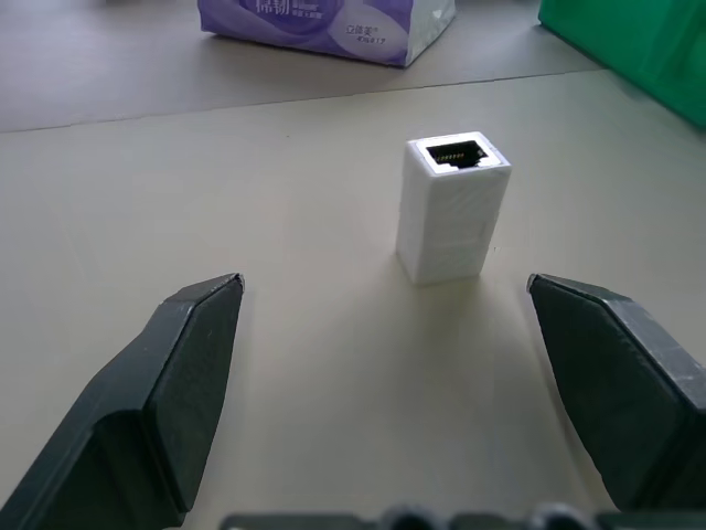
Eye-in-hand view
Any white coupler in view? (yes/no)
yes
